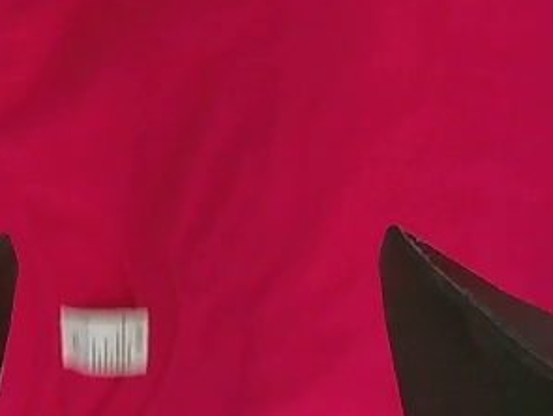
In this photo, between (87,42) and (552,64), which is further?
(552,64)

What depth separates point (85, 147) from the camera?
0.329 m

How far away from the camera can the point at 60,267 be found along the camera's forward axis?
33.8 centimetres

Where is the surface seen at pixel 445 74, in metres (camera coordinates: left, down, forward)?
(-0.083, -0.067, 0.372)

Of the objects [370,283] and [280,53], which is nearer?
[280,53]

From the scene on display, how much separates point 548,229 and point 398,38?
5.30 inches

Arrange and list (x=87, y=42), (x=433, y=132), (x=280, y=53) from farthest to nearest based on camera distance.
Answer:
(x=433, y=132) > (x=280, y=53) > (x=87, y=42)

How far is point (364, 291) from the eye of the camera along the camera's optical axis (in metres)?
0.384

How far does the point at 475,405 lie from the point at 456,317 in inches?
0.48

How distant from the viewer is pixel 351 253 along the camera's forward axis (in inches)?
14.85

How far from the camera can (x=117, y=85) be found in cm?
32.8

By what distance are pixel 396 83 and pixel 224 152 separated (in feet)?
0.304

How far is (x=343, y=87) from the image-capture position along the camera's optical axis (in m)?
0.358

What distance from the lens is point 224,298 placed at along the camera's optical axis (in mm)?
363

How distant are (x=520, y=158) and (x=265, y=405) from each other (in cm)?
18.3

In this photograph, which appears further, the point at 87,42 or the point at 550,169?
the point at 550,169

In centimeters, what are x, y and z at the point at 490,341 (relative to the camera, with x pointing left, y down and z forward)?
(-2.7, 1.7, 9.6)

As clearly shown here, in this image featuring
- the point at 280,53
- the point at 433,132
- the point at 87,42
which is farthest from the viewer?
the point at 433,132

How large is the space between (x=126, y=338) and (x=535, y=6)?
0.861ft

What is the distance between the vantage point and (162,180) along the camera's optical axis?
342mm

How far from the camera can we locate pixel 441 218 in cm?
38.8

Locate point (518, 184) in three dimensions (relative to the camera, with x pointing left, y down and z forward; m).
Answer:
(-0.125, -0.013, 0.397)

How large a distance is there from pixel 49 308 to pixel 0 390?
4.6 cm
